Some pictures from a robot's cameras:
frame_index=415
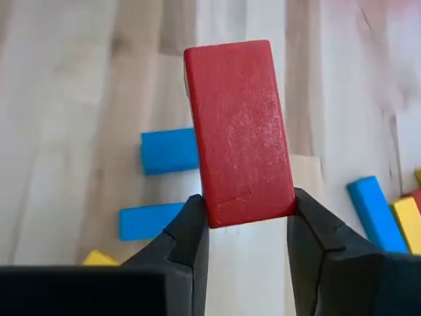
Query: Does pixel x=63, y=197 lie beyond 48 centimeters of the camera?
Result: No
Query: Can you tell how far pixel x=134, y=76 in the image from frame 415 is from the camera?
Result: 26.0 centimeters
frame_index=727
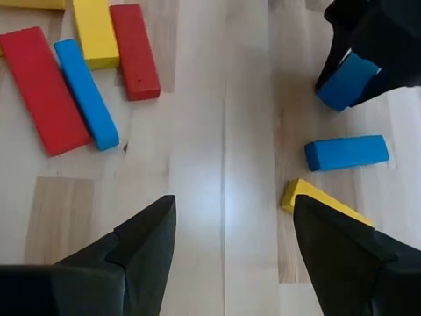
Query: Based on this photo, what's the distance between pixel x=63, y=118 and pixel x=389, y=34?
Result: 20.0 centimeters
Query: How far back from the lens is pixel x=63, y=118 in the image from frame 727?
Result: 18.8 centimeters
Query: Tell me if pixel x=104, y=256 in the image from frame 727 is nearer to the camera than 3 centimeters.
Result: No
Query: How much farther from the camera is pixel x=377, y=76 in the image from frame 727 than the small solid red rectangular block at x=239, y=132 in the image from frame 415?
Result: 14.0 centimeters
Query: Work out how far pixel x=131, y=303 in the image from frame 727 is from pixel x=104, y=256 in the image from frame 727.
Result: 1.2 centimeters
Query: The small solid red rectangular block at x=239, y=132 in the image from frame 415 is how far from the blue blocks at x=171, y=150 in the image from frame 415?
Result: 13.5 centimeters
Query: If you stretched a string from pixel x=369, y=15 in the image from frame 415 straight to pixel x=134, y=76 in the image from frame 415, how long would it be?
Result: 28.5 centimeters
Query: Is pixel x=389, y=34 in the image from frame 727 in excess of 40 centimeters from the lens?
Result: No
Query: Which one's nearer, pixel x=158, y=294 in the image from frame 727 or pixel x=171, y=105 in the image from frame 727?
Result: Pixel x=158, y=294 in the image from frame 727
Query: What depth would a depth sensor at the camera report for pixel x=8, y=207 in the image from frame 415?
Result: 21.6 centimeters
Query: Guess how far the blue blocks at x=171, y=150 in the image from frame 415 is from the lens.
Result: 22.2 centimeters
